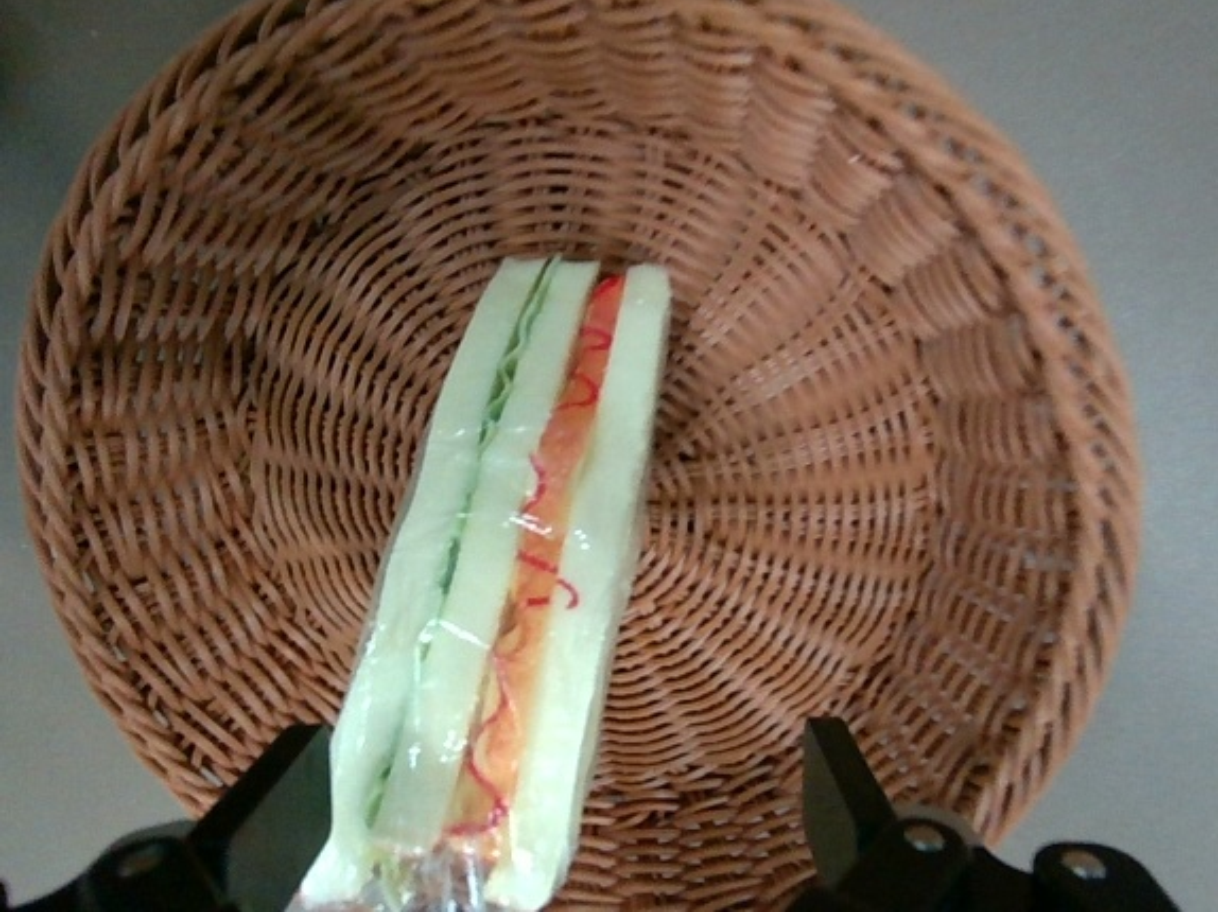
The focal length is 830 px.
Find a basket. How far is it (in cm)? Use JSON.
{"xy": [892, 319], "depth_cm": 23.3}
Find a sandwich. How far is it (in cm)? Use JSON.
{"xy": [512, 597], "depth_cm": 17.2}
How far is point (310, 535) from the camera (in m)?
0.268
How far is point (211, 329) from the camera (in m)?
0.243
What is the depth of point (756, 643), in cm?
26.1
